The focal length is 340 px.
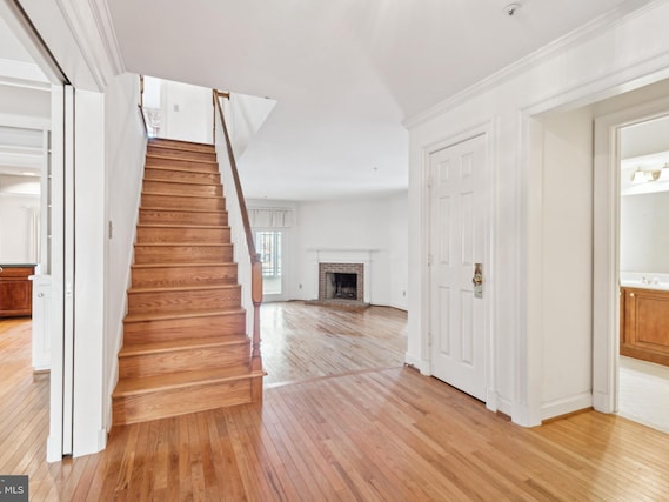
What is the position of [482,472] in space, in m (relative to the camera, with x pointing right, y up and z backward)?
(0.77, -1.16, -1.82)

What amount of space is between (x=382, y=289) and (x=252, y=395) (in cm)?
542

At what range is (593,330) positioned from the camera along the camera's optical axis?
2577mm

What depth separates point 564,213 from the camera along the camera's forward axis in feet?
8.06

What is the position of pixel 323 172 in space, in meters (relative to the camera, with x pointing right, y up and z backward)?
(-0.17, 1.20, -5.22)

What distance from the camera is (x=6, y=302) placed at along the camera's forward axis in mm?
5216

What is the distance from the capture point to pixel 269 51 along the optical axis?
2.15 meters

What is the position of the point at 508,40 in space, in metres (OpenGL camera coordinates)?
(1.02, 1.24, -2.06)

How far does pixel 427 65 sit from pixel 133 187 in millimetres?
2809

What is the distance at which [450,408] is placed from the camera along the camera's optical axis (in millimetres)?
2530

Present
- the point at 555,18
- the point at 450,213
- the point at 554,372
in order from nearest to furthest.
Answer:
the point at 555,18
the point at 554,372
the point at 450,213

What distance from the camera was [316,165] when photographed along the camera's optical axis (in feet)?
15.8

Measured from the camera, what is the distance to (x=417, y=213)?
10.8 ft

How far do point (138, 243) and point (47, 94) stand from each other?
4.54ft

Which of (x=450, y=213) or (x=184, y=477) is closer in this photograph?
(x=184, y=477)

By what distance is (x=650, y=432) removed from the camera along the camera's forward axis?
226cm

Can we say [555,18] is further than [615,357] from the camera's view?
No

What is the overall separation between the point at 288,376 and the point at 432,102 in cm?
271

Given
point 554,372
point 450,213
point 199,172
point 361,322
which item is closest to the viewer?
point 554,372

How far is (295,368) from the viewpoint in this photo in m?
3.37

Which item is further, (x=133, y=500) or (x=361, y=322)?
(x=361, y=322)

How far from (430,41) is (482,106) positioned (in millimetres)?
785

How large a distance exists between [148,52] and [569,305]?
10.9 ft
